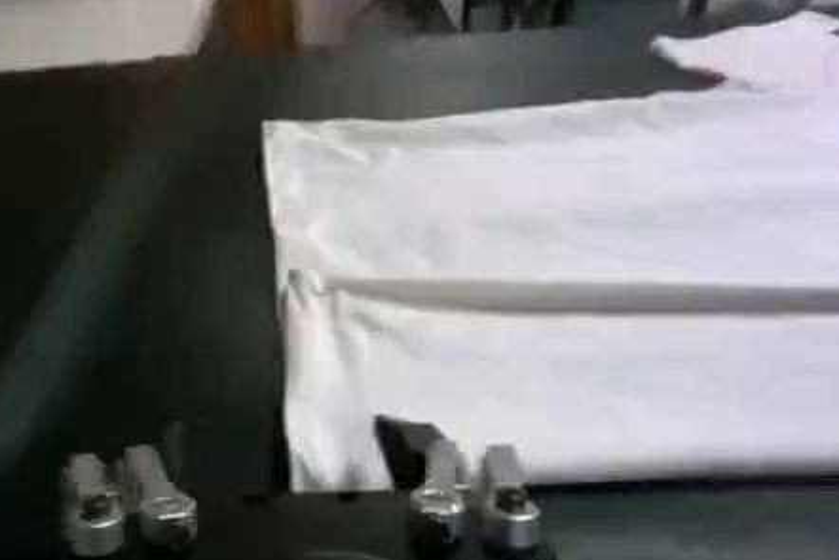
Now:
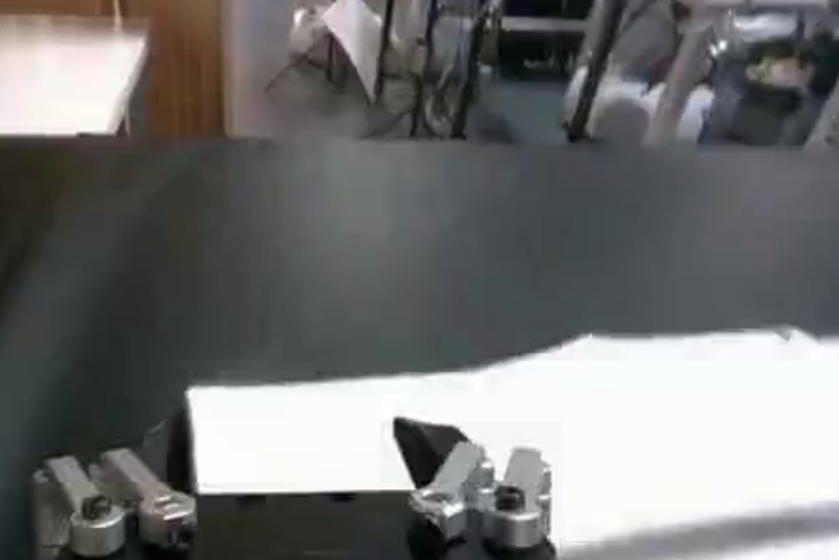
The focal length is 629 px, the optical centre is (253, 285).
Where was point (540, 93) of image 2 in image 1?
[648, 4]
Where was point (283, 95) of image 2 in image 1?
[365, 35]
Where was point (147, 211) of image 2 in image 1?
[218, 110]
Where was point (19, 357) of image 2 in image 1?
[116, 218]
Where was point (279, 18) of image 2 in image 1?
out of view
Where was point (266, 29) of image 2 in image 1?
out of view
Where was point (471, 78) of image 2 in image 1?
out of view
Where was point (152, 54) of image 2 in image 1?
out of view
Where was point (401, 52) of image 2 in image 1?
out of view
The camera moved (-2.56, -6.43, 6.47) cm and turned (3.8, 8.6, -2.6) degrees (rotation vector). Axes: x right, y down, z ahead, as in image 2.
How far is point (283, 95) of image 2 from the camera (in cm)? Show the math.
Same point in image 1: (365, 35)
Lens distortion: small
Without the rotation = (365, 35) rotated by (-3.8, -8.6, 2.6) degrees = (278, 89)
Parallax in y = 89 − 95 = -6 px, too small to triangulate
Estimated depth ≈ 336.6 cm
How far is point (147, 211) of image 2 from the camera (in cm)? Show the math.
Same point in image 1: (218, 110)
Lens distortion: small
Without the rotation = (218, 110) rotated by (-3.8, -8.6, 2.6) degrees = (130, 148)
Parallax in y = 148 − 211 = -63 px
Pixels from centre = 148 − 285 = -137 px
Depth = (focal length × move down − pixels from centre × move ahead) ÷ parallax = (629 × (-6.43) − (-137) × 6.47) ÷ (-63) = (-4044.47 − (-886.39)) ÷ (-63) = -3158.08 ÷ (-63) = 50.1 cm
